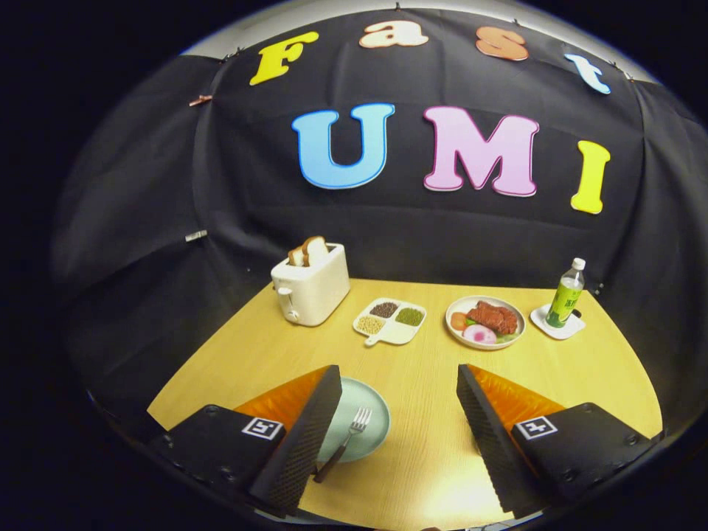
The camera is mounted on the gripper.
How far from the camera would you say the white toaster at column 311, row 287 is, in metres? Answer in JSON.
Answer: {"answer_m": 0.575}
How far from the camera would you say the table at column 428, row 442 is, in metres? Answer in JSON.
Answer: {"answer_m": 0.260}
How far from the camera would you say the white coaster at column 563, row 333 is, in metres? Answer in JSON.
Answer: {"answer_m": 0.406}
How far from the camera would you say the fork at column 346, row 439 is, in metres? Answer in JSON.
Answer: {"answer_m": 0.285}
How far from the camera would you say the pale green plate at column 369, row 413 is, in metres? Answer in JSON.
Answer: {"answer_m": 0.336}
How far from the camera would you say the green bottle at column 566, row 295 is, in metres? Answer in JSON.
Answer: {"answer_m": 0.390}
